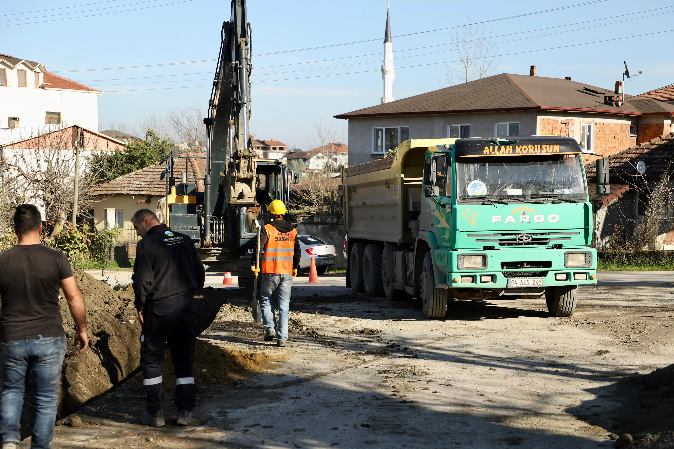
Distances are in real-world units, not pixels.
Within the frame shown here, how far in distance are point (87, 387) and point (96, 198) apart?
31989 mm

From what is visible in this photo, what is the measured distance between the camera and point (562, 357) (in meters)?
8.16

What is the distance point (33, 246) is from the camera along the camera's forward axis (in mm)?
4848

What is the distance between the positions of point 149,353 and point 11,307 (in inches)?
51.8

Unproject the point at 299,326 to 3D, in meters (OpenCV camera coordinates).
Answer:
(-0.59, 1.62, 10.82)

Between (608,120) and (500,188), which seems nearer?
(500,188)

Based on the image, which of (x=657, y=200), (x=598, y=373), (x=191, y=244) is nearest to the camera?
(x=191, y=244)

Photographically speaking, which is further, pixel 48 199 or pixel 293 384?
pixel 48 199

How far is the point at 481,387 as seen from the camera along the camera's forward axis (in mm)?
6812

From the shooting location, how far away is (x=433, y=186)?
1055 centimetres

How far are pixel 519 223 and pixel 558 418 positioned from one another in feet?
15.9

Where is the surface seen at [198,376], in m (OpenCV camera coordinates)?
(-1.44, 1.58, 7.07)

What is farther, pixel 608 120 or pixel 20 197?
pixel 608 120

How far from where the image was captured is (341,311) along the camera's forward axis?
41.7 feet

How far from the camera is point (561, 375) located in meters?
7.28

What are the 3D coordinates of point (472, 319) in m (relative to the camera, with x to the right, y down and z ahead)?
(2.28, 1.59, 11.44)

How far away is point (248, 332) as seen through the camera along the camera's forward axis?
10234 mm

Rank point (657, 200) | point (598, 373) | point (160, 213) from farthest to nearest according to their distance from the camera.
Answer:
point (657, 200), point (160, 213), point (598, 373)

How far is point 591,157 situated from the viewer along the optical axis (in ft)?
96.7

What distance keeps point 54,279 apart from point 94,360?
11.5 feet

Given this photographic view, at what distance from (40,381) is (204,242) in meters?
9.69

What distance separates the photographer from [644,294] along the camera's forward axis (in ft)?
46.3

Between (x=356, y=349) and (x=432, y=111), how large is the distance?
922 inches
